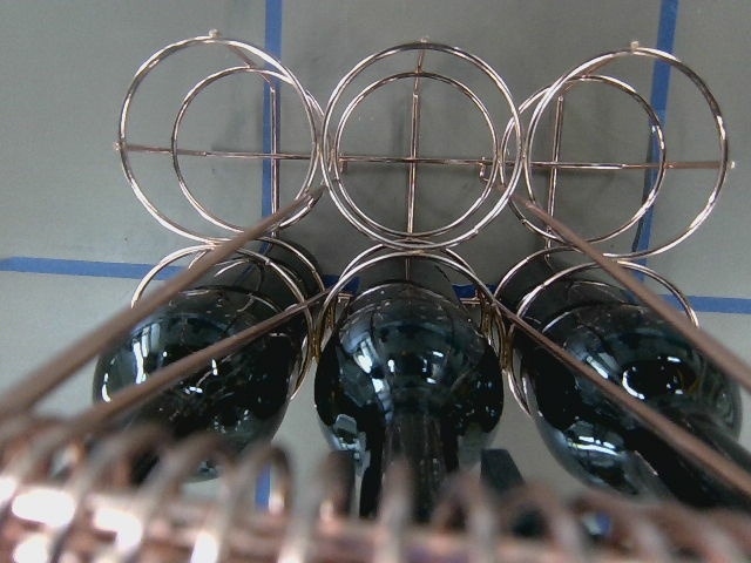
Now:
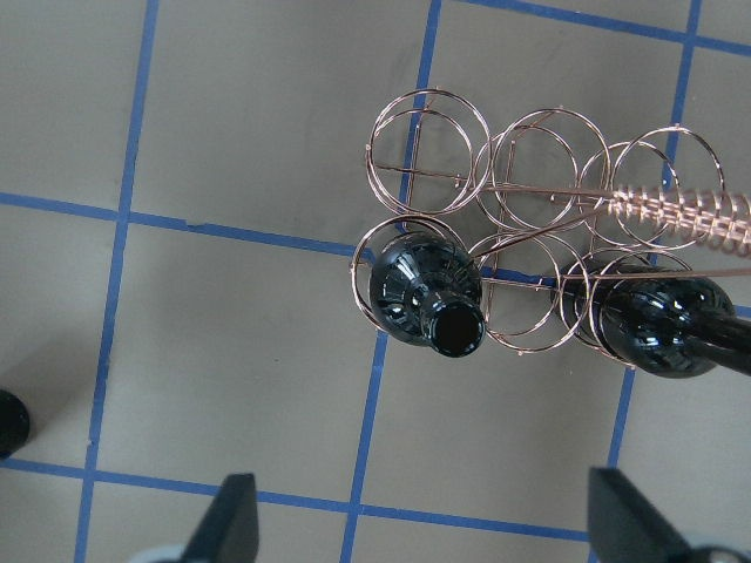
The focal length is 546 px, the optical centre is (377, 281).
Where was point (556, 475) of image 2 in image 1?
hidden
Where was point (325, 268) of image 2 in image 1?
hidden
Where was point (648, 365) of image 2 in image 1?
[584, 481]
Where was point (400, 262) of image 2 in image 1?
[140, 344]
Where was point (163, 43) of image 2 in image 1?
out of view
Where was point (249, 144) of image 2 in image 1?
[48, 143]
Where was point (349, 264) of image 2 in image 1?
hidden
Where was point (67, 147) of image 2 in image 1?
out of view
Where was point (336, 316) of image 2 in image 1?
hidden
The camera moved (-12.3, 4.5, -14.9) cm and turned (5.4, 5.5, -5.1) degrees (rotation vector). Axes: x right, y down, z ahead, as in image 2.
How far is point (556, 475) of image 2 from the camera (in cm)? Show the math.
In image 1: hidden, so can't triangulate
Depth by eye ≈ 52.3 cm
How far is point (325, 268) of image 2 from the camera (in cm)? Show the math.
In image 1: hidden, so can't triangulate
Depth by eye ≈ 49.7 cm
